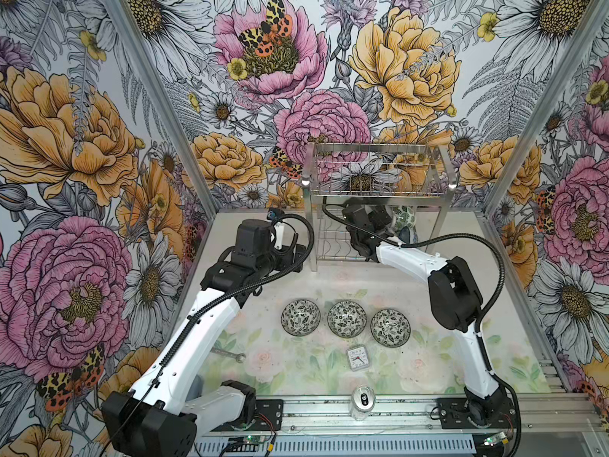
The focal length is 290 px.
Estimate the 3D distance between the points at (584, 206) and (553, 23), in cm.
49.6
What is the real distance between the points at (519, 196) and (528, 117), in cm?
27.2
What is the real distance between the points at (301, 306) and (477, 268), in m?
0.648
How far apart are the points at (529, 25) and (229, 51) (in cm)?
81.9
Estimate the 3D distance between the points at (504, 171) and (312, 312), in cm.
90.1
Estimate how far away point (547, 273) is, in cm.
94.4
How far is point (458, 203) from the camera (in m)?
1.274
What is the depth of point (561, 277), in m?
0.884
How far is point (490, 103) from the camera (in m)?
0.934
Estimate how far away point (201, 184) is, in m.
1.121
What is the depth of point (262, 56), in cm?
81.9
